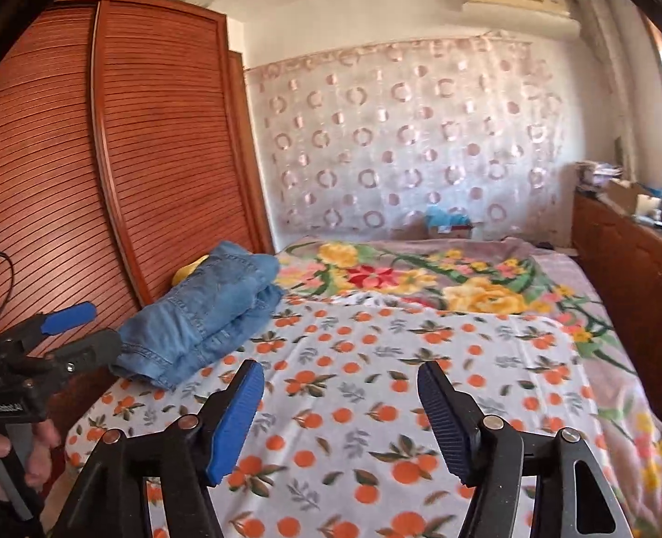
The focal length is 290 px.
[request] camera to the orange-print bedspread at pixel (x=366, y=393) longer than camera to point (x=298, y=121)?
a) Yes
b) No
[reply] b
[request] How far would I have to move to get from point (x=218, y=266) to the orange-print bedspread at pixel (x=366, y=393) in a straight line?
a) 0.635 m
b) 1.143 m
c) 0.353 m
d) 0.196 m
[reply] c
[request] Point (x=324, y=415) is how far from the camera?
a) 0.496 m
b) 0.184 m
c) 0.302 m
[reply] c
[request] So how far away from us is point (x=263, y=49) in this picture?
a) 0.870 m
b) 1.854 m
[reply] b
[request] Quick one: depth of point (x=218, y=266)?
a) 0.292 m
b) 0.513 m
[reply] b
